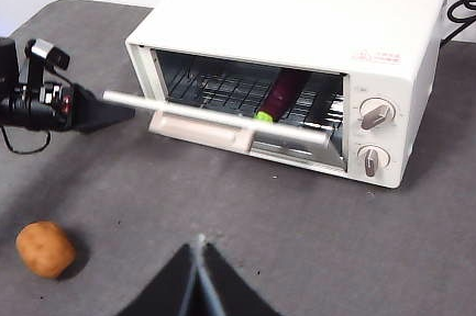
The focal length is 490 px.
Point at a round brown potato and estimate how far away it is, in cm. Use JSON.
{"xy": [44, 248], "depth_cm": 62.6}
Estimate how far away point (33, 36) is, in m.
1.099
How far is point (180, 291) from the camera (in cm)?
9.9
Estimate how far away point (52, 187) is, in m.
0.771
